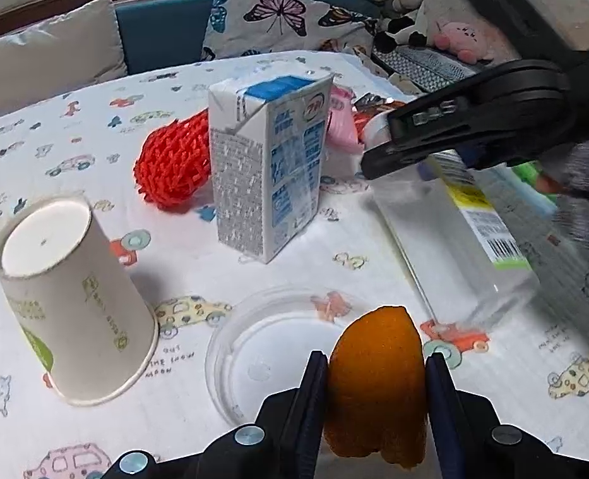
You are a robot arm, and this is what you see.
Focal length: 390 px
Could you figure out which of the spot at pixel <509, 84> and the spot at pixel <250, 407> is farther away?
Answer: the spot at pixel <250, 407>
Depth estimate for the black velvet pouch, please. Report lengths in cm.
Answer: I can't find the black velvet pouch in this picture.
If I'm looking through this camera, how far away is the spot at pixel <450, 361>? Report lengths in cm.
Answer: 19.2 cm
